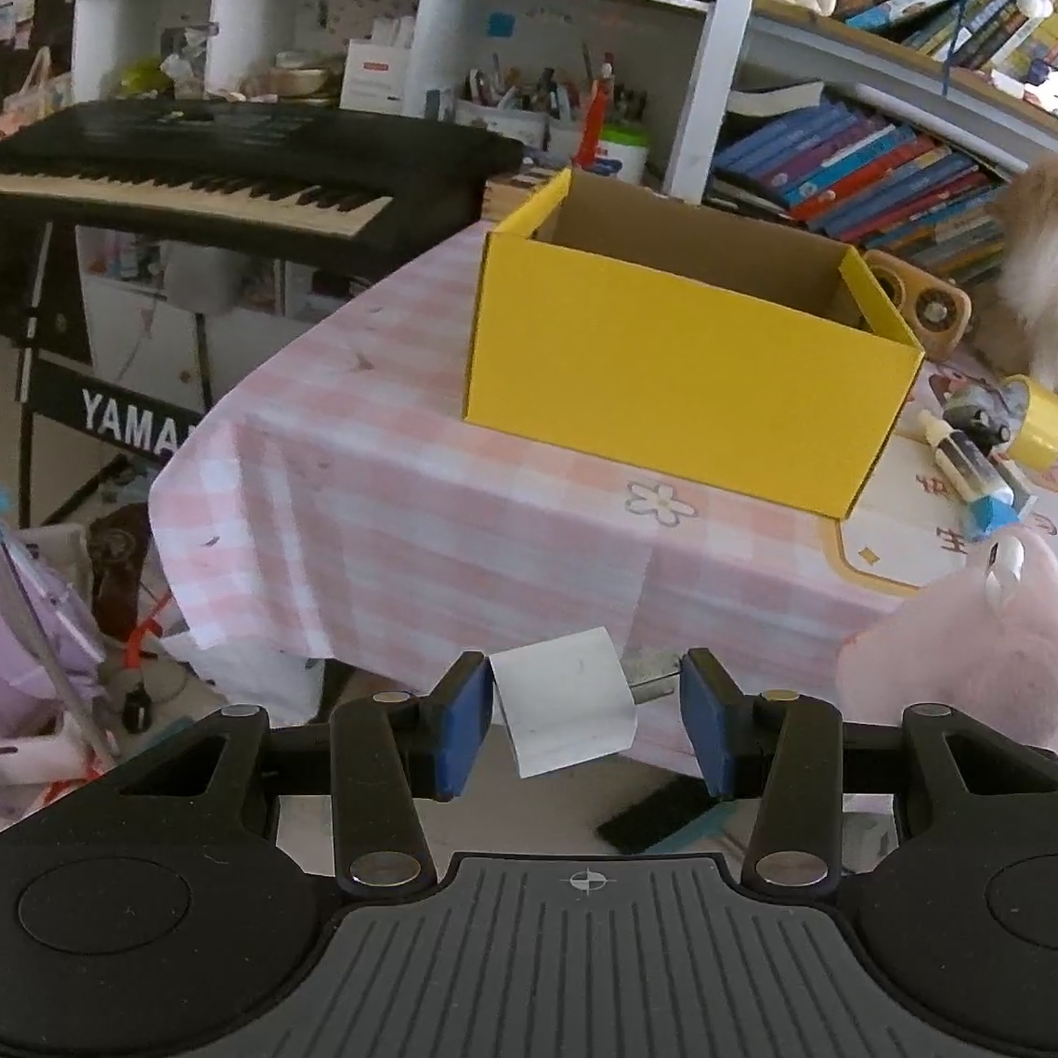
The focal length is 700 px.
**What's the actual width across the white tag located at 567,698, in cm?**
Around 2.6 centimetres, I'd say.

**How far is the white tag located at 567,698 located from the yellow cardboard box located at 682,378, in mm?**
My estimate is 254 millimetres.

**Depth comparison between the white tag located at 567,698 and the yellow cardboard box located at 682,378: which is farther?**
The yellow cardboard box is further.

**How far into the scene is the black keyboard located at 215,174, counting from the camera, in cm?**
Its depth is about 68.6 centimetres.

